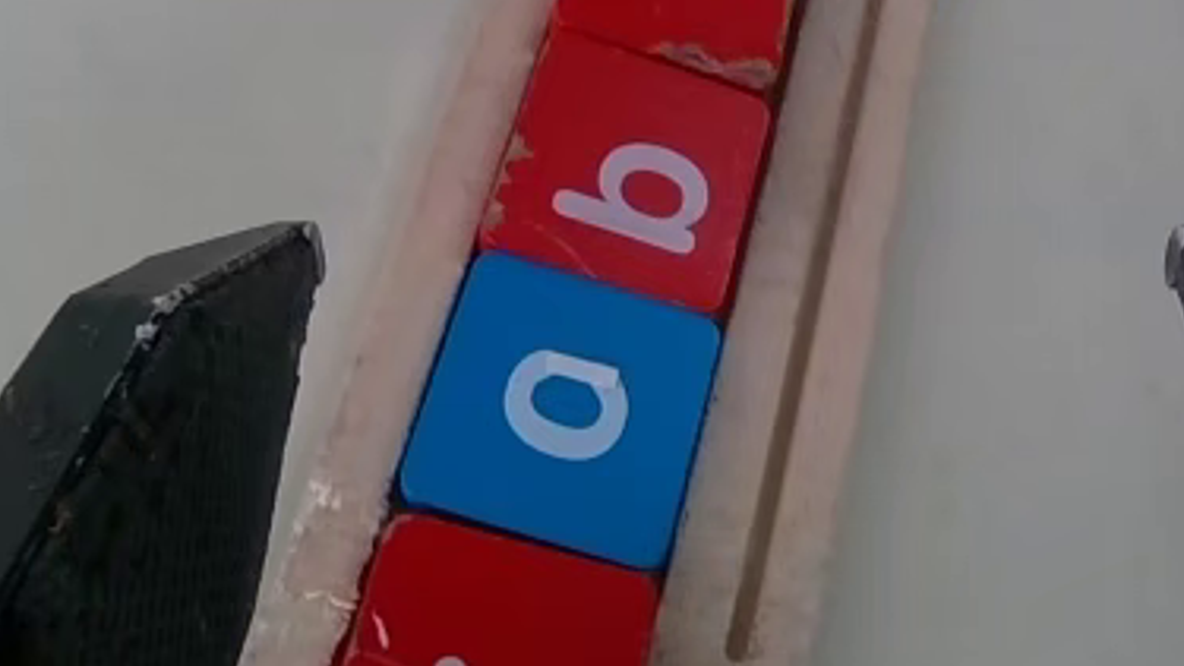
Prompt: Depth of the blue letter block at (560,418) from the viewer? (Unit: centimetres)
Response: The depth is 14.0 centimetres.

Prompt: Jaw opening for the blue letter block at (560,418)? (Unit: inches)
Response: Just about 1.2 inches.

